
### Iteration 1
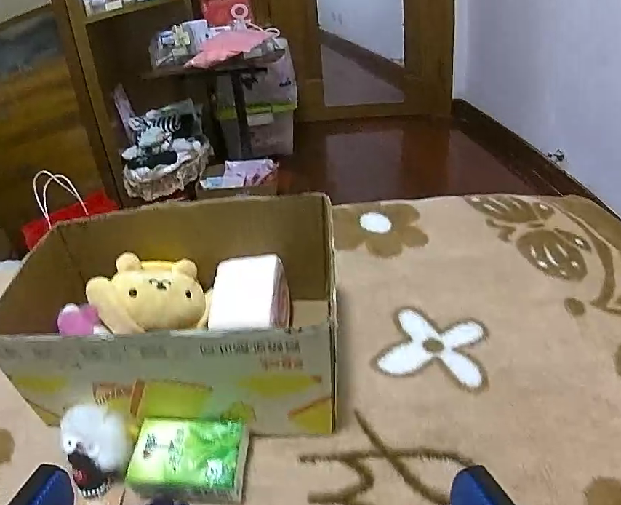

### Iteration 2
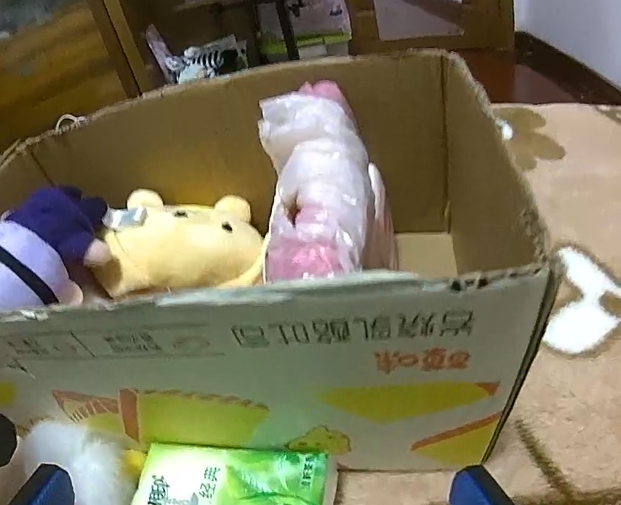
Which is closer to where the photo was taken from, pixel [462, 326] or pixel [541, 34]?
pixel [462, 326]
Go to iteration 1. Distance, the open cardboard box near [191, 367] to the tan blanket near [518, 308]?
29.0cm
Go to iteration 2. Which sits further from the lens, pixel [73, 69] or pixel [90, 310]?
pixel [73, 69]
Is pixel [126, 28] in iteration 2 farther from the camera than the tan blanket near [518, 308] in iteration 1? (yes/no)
yes
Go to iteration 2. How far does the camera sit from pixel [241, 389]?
12.2cm
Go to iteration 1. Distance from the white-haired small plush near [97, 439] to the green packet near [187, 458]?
6.8cm
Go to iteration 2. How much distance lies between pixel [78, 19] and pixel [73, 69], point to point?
16.5cm
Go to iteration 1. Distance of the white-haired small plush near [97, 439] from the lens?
25.8cm
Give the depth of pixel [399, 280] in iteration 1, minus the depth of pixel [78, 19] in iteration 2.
-64.0cm
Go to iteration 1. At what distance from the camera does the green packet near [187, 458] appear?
25.1cm
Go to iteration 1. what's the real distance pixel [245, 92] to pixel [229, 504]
139.6cm
